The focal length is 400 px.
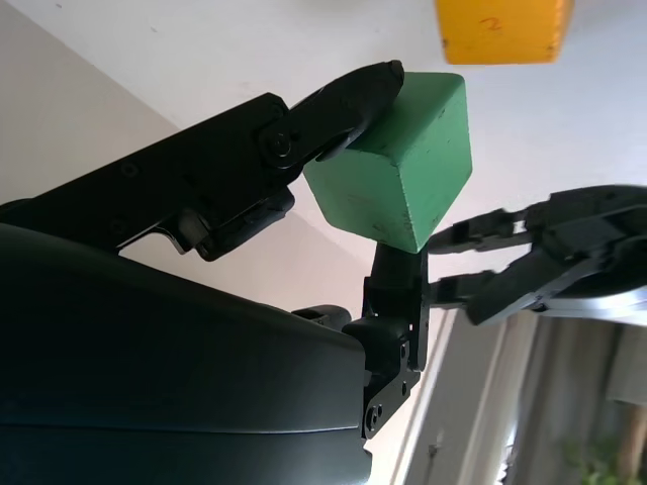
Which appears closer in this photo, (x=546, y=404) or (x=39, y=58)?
(x=39, y=58)

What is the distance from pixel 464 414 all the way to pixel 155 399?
2.761 metres

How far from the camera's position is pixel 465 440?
94.50 inches

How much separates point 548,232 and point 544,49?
105 millimetres

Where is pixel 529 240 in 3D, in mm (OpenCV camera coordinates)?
(157, -2, 315)

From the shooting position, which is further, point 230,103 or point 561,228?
point 230,103

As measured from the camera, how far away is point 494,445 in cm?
235.8

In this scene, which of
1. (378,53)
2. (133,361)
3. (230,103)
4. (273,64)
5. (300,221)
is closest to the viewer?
(133,361)

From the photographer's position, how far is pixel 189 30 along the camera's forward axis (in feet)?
1.319

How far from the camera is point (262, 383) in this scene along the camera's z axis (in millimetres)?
70

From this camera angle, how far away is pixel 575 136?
325 millimetres

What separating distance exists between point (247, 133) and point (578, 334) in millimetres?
2782

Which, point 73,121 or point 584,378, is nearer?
point 73,121

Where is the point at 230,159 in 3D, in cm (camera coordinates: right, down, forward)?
(-2.2, -1.8, 8.6)

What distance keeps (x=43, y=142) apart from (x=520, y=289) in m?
0.645

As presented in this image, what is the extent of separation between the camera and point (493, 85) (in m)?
0.312

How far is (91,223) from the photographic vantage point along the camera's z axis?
6.9cm

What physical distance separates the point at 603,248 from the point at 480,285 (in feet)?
0.343

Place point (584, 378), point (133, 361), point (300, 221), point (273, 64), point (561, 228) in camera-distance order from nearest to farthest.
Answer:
point (133, 361), point (561, 228), point (273, 64), point (300, 221), point (584, 378)

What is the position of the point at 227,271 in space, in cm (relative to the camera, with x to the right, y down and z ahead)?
(-20.9, 5.6, 80.0)

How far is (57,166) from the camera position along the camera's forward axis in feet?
1.923

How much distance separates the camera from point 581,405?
2.214 metres

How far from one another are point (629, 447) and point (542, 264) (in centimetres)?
249.3
